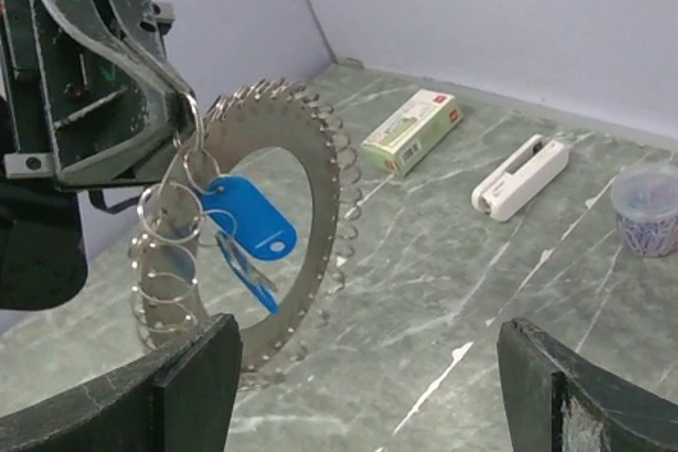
Which item is bigger in physical size, the green-and-white box at (427, 117) or the oval blue key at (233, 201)?
Answer: the green-and-white box
quick one: in the image, would the green-and-white box at (427, 117) go down or up to get to the oval blue key?
Answer: down
I need to know whether the white stapler is too wide for fingers that open to 2 cm. Is it?
Answer: yes
Suppose the oval blue key doesn't move. Would the green-and-white box at (427, 117) have to travel farther from the camera or closer to the camera to reach it?
Answer: closer
The white stapler stays put; if you carried the oval blue key there, would you move it right or left across the image?
Answer: right
